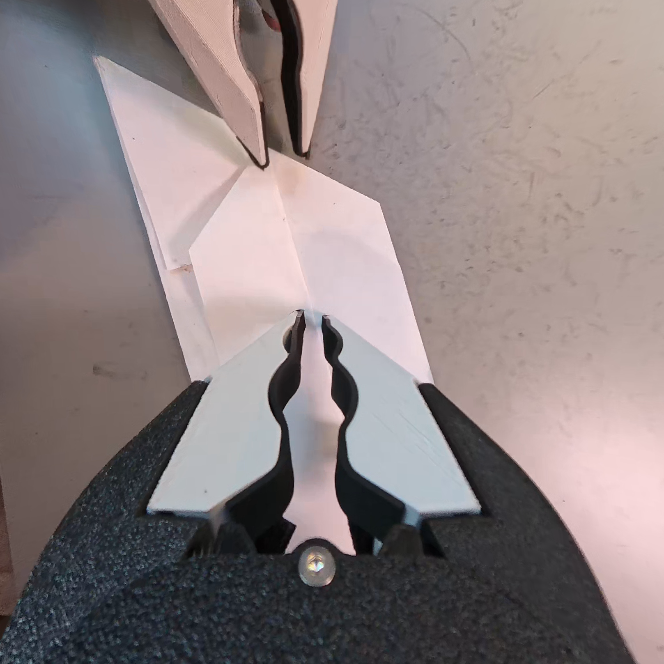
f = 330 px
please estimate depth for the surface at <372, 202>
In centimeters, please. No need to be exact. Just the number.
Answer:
16
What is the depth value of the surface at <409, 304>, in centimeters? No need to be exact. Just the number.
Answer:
16
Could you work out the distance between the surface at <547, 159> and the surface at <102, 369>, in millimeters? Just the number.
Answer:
235
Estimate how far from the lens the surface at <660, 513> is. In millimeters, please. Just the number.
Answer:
158
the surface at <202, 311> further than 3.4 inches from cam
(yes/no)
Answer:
Yes
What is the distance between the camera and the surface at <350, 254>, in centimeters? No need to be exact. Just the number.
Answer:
16
